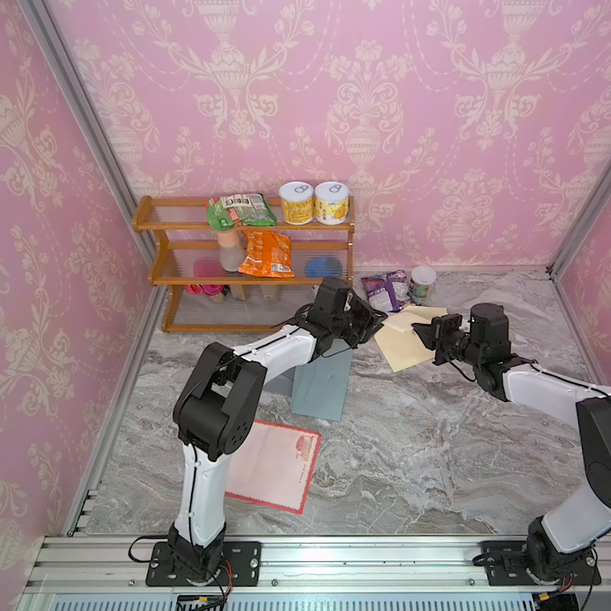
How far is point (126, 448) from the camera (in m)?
0.90
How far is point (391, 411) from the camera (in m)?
0.95
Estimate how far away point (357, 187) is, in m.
1.05
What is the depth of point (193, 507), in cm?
60.8
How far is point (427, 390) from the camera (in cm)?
98.0
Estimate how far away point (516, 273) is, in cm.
122.5
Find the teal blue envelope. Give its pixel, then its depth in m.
(319, 389), 0.977 m
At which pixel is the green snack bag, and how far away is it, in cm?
(224, 214), 88.3 cm
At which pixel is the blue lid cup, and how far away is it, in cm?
(324, 266), 107.8 cm
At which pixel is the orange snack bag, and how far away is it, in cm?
(267, 254), 99.9 cm
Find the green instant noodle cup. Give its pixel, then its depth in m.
(422, 277), 1.121 m
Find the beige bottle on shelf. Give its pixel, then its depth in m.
(232, 253), 0.986 m
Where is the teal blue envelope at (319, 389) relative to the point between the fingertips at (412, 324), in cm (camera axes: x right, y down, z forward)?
-20.9, 15.5, 5.7
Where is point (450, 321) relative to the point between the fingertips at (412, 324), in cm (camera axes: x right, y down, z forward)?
5.9, -1.1, -8.8
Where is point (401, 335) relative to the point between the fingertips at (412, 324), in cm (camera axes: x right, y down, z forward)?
-0.2, 3.3, 14.5
